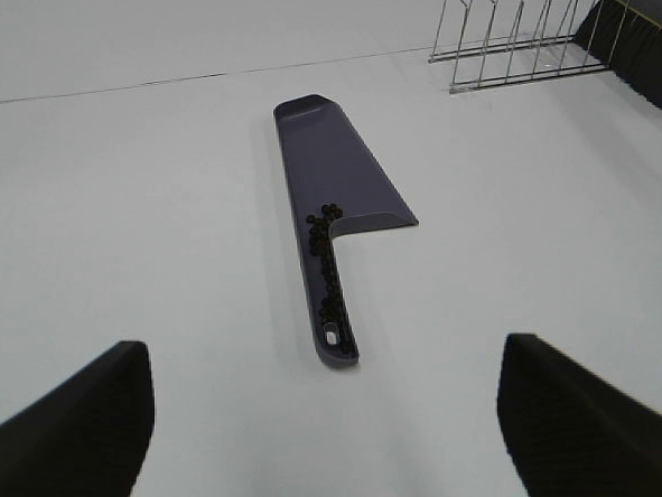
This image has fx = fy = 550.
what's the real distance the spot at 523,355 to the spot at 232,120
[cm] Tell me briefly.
The 3D distance between the spot at 523,355 and the spot at 232,120 comes to 44.1 cm.

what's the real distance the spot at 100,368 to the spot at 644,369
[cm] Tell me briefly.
The 3D distance between the spot at 100,368 and the spot at 644,369 comes to 34.6 cm.

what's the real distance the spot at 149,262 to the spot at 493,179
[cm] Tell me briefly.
The 3D distance between the spot at 149,262 and the spot at 493,179 comes to 28.1 cm.

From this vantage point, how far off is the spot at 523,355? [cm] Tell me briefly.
From where the picture was taken, the spot at 523,355 is about 11.2 cm away.

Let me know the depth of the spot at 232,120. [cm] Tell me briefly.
The depth of the spot at 232,120 is 51.0 cm.

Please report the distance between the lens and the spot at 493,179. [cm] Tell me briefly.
Seen from the camera, the spot at 493,179 lies at a depth of 46.0 cm.

